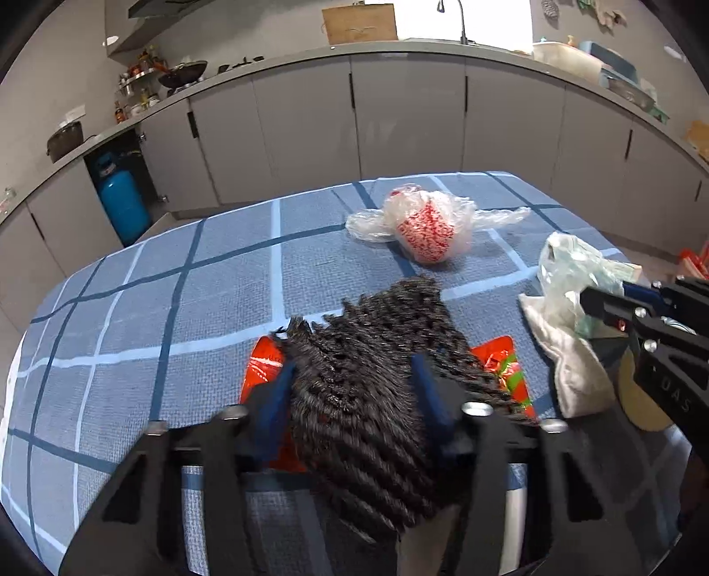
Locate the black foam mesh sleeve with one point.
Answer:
[377,355]

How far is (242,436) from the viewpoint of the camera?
67 millimetres

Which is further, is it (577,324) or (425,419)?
(577,324)

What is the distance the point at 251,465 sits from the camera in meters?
0.060

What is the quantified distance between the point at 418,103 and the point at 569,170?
703mm

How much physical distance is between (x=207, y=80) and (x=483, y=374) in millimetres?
1409

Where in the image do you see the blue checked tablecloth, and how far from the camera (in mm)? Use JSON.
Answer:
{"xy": [177, 284], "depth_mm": 235}

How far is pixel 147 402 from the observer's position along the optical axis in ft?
0.482

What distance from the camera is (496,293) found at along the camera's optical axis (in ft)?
0.631

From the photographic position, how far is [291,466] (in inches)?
4.21

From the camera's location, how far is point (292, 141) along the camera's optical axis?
1.031 metres

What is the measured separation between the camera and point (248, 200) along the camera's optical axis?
129.8cm

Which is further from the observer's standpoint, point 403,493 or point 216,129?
point 216,129

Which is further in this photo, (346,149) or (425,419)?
(346,149)

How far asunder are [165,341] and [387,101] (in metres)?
1.037

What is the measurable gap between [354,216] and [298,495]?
0.701 feet

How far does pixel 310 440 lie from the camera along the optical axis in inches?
3.56

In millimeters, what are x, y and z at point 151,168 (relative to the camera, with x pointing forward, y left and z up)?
(1206, 1210, 745)

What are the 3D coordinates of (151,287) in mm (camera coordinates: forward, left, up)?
(236, 214, 4)
